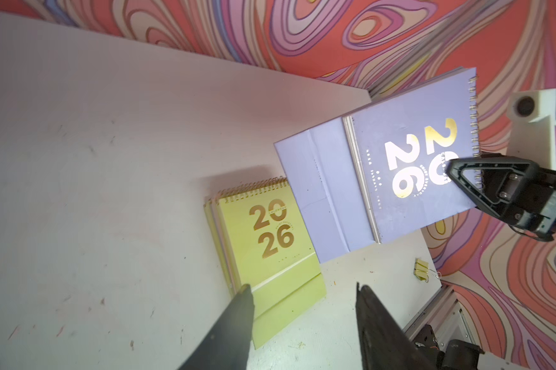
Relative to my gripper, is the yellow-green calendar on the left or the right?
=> left
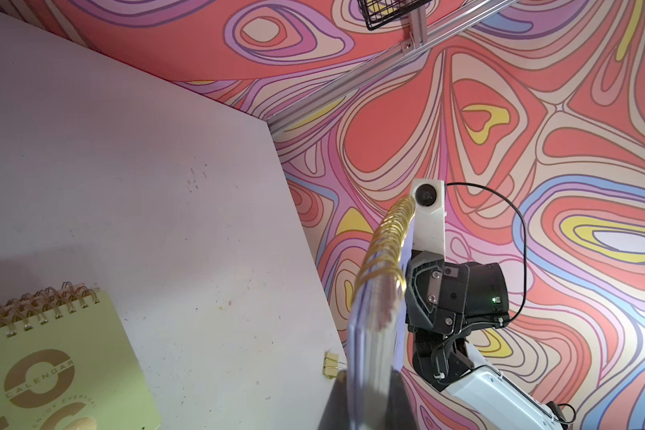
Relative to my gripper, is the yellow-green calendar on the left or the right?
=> left
